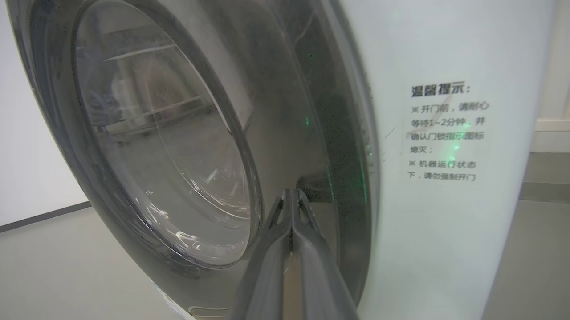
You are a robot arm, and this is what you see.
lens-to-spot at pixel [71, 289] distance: 66 cm.
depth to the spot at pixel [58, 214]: 116 cm.
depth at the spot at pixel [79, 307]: 59 cm.
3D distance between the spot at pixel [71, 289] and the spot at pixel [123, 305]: 25 cm.
